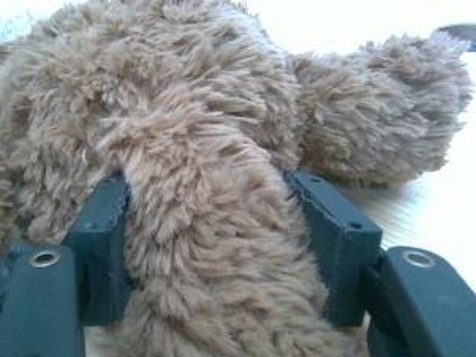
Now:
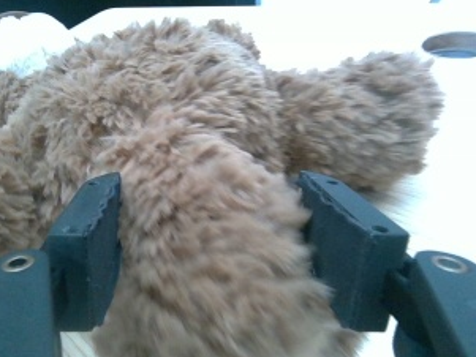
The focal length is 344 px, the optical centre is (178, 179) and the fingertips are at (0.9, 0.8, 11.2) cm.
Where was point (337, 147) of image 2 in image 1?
[357, 140]
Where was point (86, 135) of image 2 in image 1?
[80, 111]
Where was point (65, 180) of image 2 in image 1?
[51, 164]
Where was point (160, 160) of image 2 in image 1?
[176, 155]
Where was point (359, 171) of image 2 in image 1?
[378, 167]
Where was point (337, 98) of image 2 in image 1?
[361, 86]
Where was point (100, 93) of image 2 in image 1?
[98, 63]
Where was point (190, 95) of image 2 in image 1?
[206, 73]
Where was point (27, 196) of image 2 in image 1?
[4, 180]
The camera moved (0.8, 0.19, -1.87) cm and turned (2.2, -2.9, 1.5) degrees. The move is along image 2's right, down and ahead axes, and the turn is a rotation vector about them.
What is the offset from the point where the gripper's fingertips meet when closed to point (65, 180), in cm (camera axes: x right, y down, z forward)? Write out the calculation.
Same point in image 1: (51, 164)
Lens distortion: small
Corrected for the turn = (51, 164) rotated by (-2.2, 2.9, -1.5) degrees = (70, 180)
Disparity in x = 70 - 65 = 5 px, too small to triangulate
Depth ~ 12.1 cm
Right of the camera = (x - centre x) * depth / focal length = (65 - 178) * 12.1 / 344 = -4.0 cm
Down from the camera = (y - centre y) * depth / focal length = (180 - 179) * 12.1 / 344 = 0.0 cm
Offset = (right, down, depth) - fingertips = (-4.0, 0.0, 12.1) - (0.9, 0.8, 11.2) = (-4.9, -0.8, 0.9) cm
Between the fingers? maybe
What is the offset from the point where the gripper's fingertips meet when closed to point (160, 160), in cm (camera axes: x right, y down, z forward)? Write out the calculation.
Same point in image 1: (176, 155)
Lens distortion: small
Corrected for the turn = (176, 155) rotated by (-2.2, 2.9, -1.5) degrees = (193, 168)
Disparity in x = 193 - 160 = 33 px
Pixels from centre = 193 - 178 = 15 px
Depth = (focal length * move right - pixels from centre * move ahead) / disparity = (344 * 0.8 - 15 * (-1.87)) / 33 = (275.2 - (-28.05)) / 33 = 303.25 / 33 = 9.2 cm
Right of the camera = (x - centre x) * depth / focal length = (160 - 178) * 9.2 / 344 = -0.5 cm
Down from the camera = (y - centre y) * depth / focal length = (160 - 179) * 9.2 / 344 = -0.5 cm
Offset = (right, down, depth) - fingertips = (-0.5, -0.5, 9.2) - (0.9, 0.8, 11.2) = (-1.4, -1.3, -2.0) cm
Between the fingers? no
